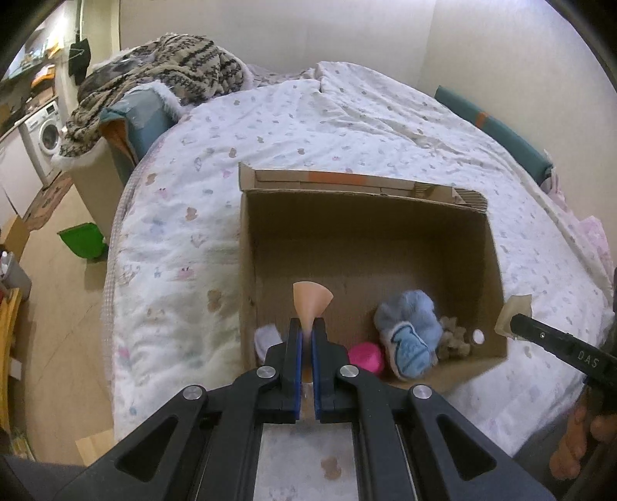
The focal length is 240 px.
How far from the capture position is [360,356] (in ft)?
0.77

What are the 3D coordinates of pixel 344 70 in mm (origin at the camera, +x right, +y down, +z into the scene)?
(217, -1061, 986)

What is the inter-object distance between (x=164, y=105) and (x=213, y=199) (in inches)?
12.97

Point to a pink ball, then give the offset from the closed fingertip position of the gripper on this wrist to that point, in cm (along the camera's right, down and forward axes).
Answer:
[366, 357], offset (6.5, 6.5, 10.0)

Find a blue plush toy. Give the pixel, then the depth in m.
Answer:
(411,332), 0.214 m

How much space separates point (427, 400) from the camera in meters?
0.06

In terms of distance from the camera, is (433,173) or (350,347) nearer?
(350,347)

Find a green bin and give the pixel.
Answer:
(83, 241)

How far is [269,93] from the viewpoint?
70.3 cm

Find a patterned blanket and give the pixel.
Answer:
(162, 73)

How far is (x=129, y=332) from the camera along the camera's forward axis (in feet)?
0.74

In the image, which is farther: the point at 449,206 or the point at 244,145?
the point at 244,145

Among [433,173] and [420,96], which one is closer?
[433,173]

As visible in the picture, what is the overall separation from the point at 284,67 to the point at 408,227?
59.49 inches

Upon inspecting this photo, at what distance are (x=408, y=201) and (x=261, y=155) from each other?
1.303ft

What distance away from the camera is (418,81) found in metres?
1.26

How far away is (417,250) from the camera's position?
1.028 feet

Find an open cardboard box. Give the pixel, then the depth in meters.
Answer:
(366, 227), 0.272 meters

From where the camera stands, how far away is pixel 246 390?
0.07 meters

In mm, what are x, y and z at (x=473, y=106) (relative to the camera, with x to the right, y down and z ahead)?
(943, -871, 864)

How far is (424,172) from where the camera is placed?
0.56 metres

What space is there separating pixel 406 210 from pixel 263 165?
35.3 cm
